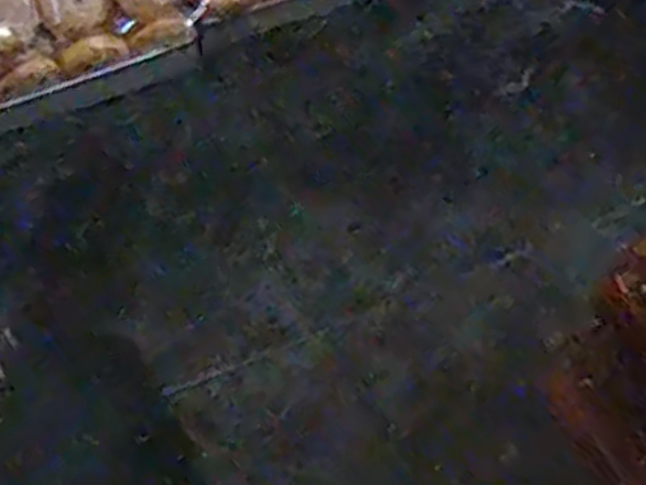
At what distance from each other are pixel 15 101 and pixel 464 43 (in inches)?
25.60

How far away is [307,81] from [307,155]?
0.166 m

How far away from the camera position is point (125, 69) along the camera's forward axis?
1.251 m

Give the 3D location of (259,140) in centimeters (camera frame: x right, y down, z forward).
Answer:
(-8.8, -13.7, 126.2)

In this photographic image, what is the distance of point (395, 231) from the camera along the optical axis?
1.253m

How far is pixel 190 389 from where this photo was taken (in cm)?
113.0

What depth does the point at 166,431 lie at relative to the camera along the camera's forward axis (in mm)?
1134

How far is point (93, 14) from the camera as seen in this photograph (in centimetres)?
120.8

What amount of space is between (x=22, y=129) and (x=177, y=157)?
0.698 ft

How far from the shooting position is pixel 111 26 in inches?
47.92

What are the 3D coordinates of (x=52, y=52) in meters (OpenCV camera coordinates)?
(-0.358, -0.252, 1.209)

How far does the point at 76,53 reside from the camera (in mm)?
1217

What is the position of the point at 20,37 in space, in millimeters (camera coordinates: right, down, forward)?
(-400, -272, 1201)

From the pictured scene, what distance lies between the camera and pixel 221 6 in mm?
1262

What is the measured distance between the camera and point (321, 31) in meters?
1.359
